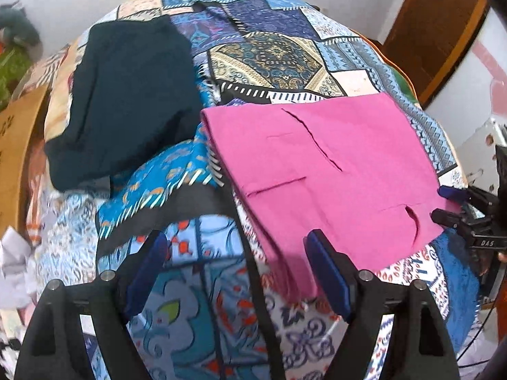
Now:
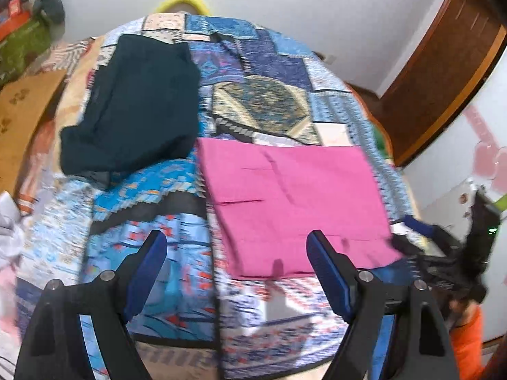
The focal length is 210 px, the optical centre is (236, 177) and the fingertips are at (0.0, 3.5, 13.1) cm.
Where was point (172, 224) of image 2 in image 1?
[187, 235]
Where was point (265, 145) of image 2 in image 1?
[285, 103]
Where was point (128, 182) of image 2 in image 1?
[130, 183]
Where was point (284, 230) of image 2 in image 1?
[336, 214]
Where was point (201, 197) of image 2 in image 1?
[220, 186]
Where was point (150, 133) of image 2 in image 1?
[143, 119]
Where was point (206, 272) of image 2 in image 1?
[246, 299]
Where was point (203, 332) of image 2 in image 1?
[258, 378]
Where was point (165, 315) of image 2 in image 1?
[203, 362]
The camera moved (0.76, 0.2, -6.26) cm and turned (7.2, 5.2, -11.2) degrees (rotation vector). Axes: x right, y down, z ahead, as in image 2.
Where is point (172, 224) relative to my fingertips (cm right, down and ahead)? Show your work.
In image 1: (187, 235)
Lens distortion: small
Without the rotation = (187, 235) rotated by (-7.2, -5.2, 11.2) degrees = (150, 253)
Parallax in y = 253 - 224 = 29 px
Pixels from centre = 253 - 177 = 76 px
Depth = (focal length × move down - pixels from centre × move ahead) / parallax = (210 × 0.2 - 76 × (-6.26)) / 29 = (42 - (-475.76)) / 29 = 517.76 / 29 = 17.9 cm
Right of the camera ≈ -5.7 cm
Down from the camera ≈ 4.2 cm
Offset = (right, down, depth) - fingertips = (-5.7, 4.2, 17.9) - (0.0, 3.5, 13.1) = (-5.7, 0.7, 4.8) cm
Between the fingers? no
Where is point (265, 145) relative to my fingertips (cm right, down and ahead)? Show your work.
In image 1: (285, 103)
Lens distortion: small
Without the rotation = (285, 103) rotated by (-7.2, -5.2, 11.2) degrees = (274, 141)
Parallax in x = 274 - 265 = 9 px, too small to triangulate
Estimated depth ≈ 36.4 cm
Right of the camera ≈ 5.1 cm
Down from the camera ≈ -5.7 cm
Offset = (right, down, depth) - fingertips = (5.1, -5.7, 36.4) - (0.0, 3.5, 13.1) = (5.1, -9.2, 23.3) cm
Between the fingers? no
